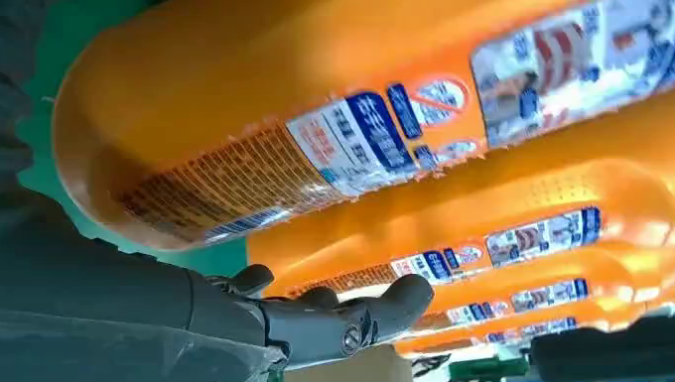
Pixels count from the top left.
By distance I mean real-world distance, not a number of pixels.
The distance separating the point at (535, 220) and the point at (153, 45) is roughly 6.7 in.
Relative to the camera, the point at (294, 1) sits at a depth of 4.2 in.
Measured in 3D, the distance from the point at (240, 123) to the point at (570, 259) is 10.0 in.
